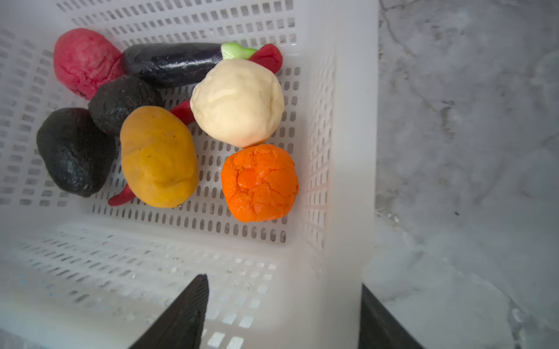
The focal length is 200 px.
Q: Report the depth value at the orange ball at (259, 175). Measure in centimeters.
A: The z-distance from the camera to the orange ball at (259, 175) is 14.6cm.
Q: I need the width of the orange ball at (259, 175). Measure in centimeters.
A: To fit around the orange ball at (259, 175), the fingers should spread 5.8cm.
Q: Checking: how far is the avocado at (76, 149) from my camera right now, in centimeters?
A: The distance between the lens and the avocado at (76, 149) is 19.4cm.
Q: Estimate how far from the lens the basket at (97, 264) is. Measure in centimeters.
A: The camera sees the basket at (97, 264) at a depth of 16.4cm.
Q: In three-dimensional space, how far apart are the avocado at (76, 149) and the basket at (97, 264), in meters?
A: The vector from the avocado at (76, 149) to the basket at (97, 264) has a length of 0.109m.
